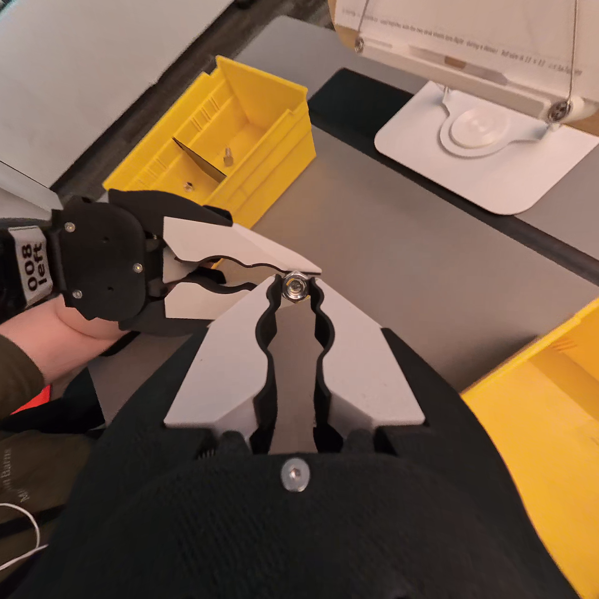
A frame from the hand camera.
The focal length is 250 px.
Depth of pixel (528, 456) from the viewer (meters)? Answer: Around 0.226 m.
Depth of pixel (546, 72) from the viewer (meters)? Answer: Around 0.171 m.
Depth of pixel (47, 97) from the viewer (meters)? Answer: Around 1.840 m.
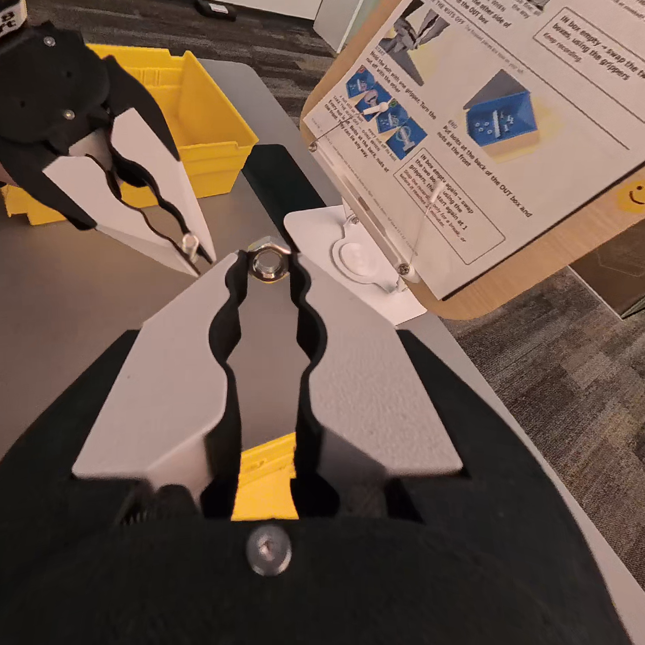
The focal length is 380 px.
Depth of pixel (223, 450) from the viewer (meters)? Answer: Around 0.074 m.
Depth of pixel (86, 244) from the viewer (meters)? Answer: Around 0.400 m.
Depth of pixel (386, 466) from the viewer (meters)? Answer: Around 0.069 m.
